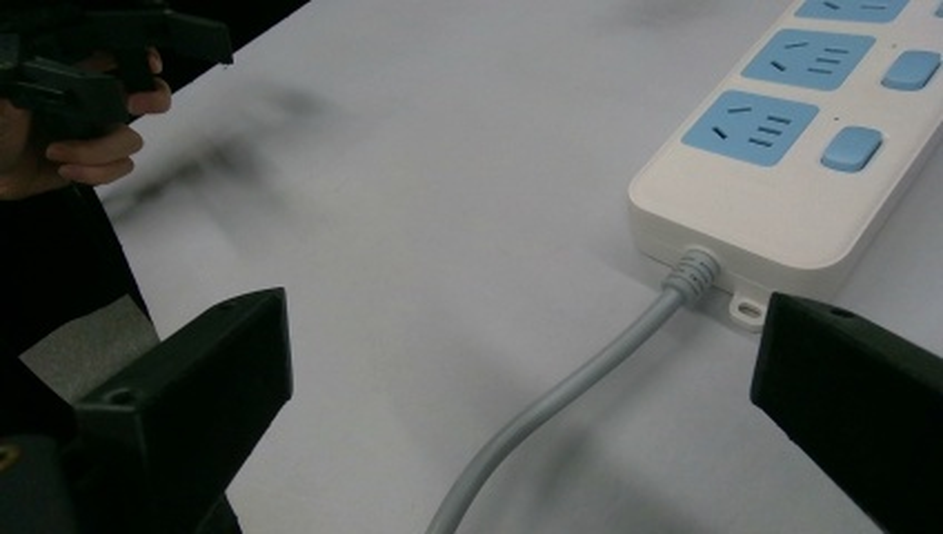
- width (the blue switch located at (855, 143)): 11 millimeters
- the blue switch located at (855, 143) camera depth: 151 millimeters
